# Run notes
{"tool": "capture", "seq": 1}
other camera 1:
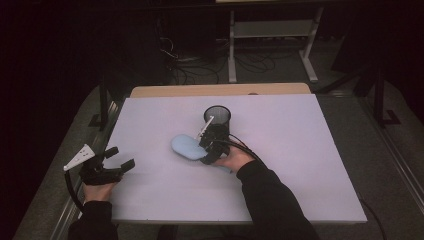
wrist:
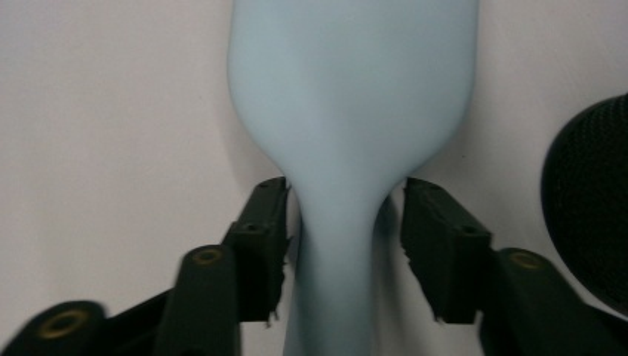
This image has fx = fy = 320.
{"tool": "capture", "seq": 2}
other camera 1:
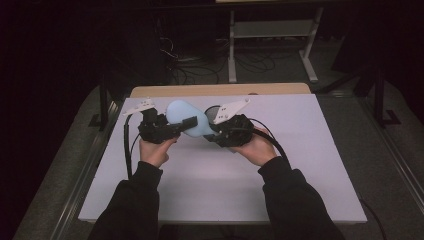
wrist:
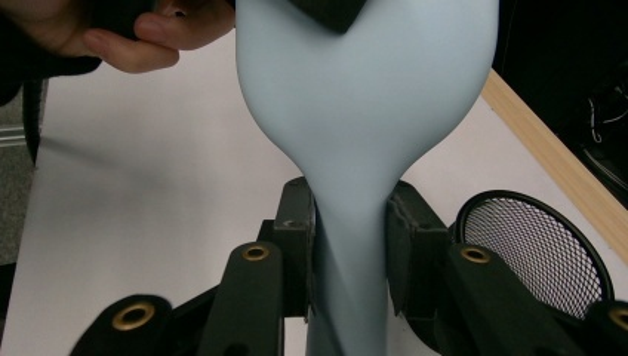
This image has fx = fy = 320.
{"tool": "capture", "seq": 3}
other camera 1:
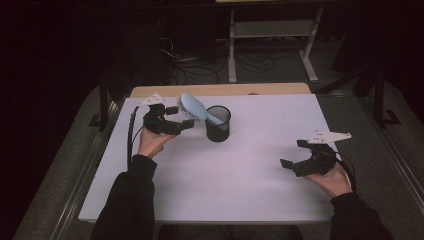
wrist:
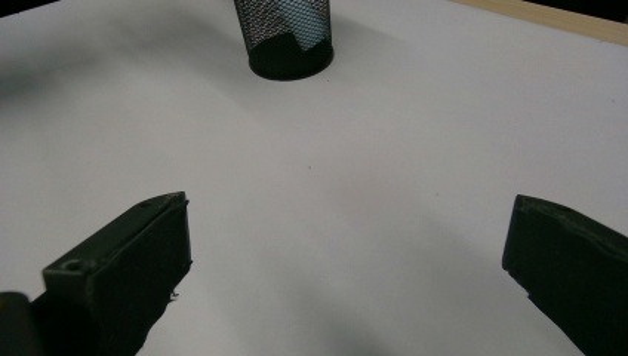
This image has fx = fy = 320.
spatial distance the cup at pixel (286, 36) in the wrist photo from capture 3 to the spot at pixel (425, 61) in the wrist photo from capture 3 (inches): 5.0
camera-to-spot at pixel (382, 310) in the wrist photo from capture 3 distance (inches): 6.1
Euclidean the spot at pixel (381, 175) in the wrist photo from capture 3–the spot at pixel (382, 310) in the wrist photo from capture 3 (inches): 3.4
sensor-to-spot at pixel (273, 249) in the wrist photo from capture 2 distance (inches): 2.7
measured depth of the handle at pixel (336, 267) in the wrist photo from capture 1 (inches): 2.9
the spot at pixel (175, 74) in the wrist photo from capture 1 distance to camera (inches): 5.1
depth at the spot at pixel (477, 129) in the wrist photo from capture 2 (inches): 15.4
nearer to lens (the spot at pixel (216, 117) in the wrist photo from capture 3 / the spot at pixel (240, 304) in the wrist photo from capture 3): spot at pixel (240, 304) in the wrist photo from capture 3
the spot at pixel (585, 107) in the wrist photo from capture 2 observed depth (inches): 47.9
